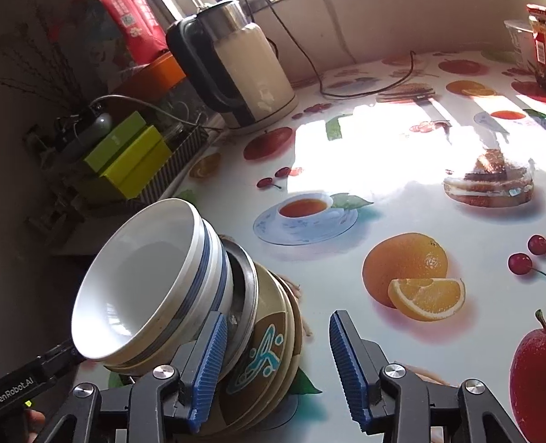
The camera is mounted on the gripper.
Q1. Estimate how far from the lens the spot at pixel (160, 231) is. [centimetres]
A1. About 16.7 cm.

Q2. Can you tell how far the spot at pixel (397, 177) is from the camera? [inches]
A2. Its depth is about 9.8 in.

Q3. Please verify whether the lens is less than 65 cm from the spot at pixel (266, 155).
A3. Yes

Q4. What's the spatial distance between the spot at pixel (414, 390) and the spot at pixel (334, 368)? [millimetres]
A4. I'd say 111 mm.

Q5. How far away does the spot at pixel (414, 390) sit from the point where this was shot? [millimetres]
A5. Estimated at 61 mm.

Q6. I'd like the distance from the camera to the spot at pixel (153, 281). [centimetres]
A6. The camera is 16.1 cm from the spot at pixel (153, 281).

